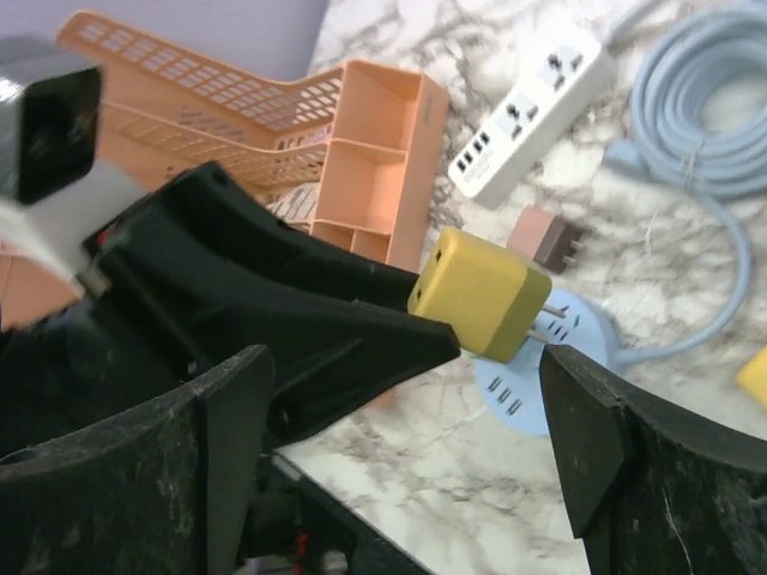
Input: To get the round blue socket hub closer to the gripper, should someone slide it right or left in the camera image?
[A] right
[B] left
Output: B
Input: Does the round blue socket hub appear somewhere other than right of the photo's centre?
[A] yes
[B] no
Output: B
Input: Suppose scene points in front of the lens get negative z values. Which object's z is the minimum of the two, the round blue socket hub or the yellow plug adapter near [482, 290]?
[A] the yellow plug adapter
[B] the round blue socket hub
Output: B
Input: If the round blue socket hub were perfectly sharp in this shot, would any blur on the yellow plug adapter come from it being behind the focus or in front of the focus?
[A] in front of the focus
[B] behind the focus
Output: A
